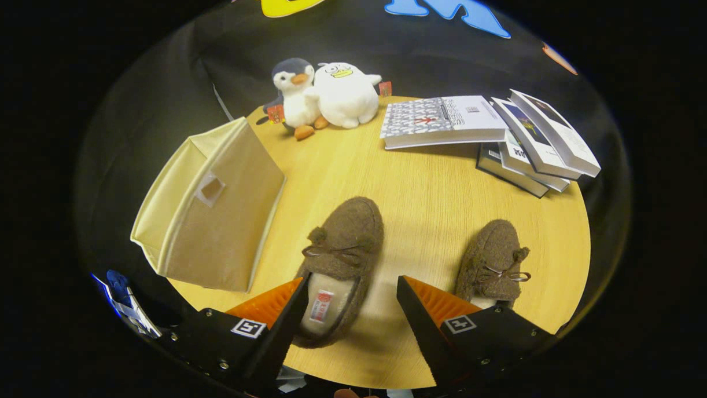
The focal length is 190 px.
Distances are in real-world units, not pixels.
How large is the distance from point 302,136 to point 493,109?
443 millimetres

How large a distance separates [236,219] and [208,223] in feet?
0.17

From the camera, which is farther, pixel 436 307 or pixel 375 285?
pixel 375 285

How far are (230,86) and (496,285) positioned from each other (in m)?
1.14

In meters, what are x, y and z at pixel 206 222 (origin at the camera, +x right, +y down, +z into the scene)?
(-0.177, 0.030, 0.178)

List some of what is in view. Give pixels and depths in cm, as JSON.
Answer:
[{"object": "white bird", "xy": [345, 94], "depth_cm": 34.8}, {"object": "brown fuzzy shoe", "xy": [338, 262], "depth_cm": 19.8}, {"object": "beige fabric storage box", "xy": [210, 212], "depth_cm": 18.4}, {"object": "penguin", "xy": [294, 97], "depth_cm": 36.2}, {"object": "round wooden table", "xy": [433, 186], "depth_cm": 30.0}]

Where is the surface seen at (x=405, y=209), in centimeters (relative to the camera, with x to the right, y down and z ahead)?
(8.1, 1.8, 28.6)

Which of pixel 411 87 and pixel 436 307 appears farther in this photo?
pixel 411 87

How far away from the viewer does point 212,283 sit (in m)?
0.17

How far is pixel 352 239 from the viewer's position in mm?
214

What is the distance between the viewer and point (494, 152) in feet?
0.90

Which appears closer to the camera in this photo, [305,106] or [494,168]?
[494,168]

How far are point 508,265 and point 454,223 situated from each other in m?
0.12

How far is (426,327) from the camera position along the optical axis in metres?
0.07

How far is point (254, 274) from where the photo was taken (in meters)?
0.26

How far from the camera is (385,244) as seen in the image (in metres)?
0.26

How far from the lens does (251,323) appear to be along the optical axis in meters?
0.06

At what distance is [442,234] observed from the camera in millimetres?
252
